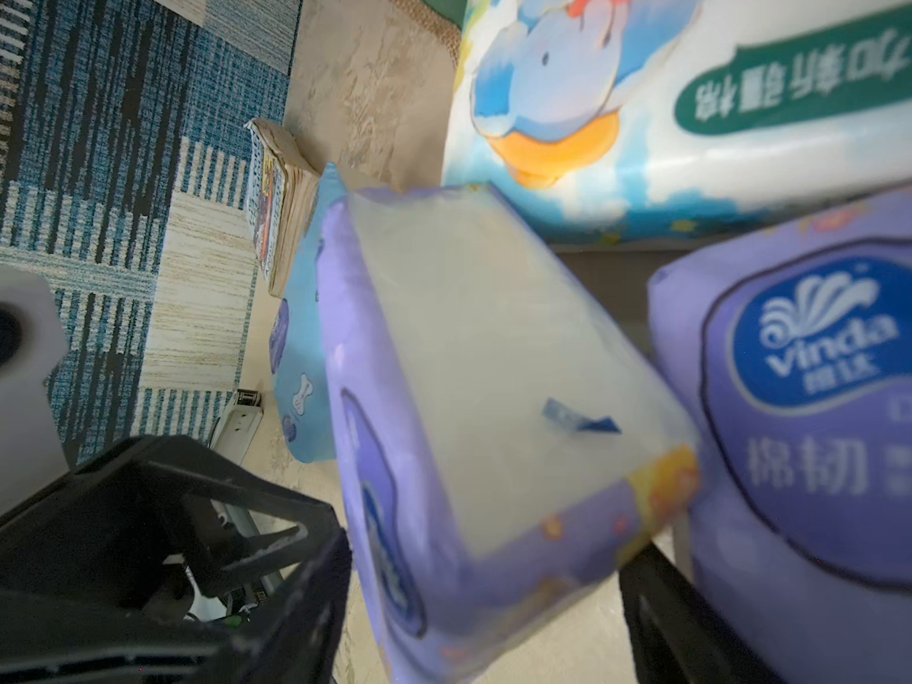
Query: If the camera were level and pointing due north, would the white elephant pack near column 671, row 114 be toward the west or east?
A) east
B) west
Result: A) east
Query: Which appears later when sweeping across the photo from right to left, the lilac pack near column 849, row 334 or the white elephant pack near column 671, row 114?
A) the lilac pack
B) the white elephant pack
Result: B) the white elephant pack
